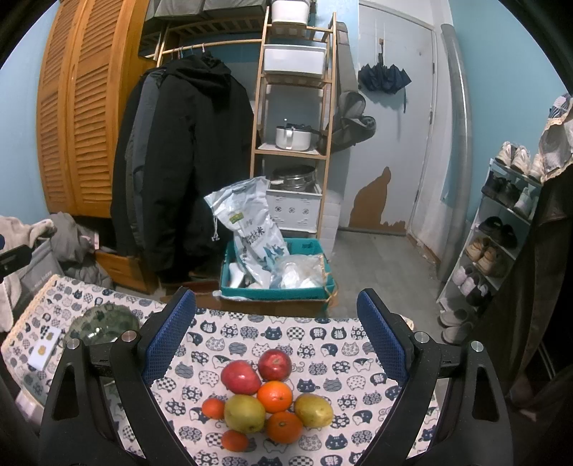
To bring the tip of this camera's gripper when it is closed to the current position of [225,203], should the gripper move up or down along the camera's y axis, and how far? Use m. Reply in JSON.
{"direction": "up", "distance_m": 0.121}

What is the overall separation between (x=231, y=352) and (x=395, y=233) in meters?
1.815

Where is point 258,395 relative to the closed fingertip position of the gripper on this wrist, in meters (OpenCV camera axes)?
(-0.035, 0.253, 0.184)

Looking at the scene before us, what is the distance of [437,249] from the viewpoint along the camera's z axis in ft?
4.690

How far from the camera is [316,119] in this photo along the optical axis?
99.8 cm

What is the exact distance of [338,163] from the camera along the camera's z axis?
1092 mm

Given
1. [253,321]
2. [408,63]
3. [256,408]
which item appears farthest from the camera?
[408,63]

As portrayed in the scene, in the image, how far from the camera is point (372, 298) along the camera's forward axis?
3.81 inches

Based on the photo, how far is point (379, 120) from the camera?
137.1 centimetres

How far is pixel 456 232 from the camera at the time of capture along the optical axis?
1.104 metres

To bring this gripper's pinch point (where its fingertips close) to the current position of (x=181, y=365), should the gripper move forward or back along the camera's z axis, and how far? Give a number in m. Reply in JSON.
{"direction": "forward", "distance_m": 0.231}

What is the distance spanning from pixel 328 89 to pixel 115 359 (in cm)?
114.5

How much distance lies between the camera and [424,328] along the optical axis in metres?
0.884

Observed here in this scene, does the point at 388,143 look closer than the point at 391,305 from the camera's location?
No

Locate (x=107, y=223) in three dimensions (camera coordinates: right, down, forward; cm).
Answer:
(-92.9, -4.4, 95.0)

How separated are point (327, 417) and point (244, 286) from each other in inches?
19.94

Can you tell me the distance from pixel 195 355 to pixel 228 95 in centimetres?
90.6

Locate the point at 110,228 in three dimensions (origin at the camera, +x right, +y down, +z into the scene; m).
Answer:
(-0.907, -0.017, 0.956)

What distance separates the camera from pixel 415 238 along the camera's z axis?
1666 millimetres

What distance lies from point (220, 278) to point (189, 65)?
729mm

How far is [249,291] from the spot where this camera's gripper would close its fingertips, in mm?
524

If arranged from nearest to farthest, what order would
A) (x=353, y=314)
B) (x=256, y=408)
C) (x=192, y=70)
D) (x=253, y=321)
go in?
(x=256, y=408), (x=253, y=321), (x=192, y=70), (x=353, y=314)

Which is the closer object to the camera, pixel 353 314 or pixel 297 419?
pixel 297 419

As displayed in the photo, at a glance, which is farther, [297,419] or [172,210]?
[172,210]

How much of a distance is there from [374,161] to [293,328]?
147.9 centimetres

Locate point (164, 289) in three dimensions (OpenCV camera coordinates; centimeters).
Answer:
(-58.1, 29.6, 101.6)

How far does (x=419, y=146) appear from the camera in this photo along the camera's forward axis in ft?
4.685
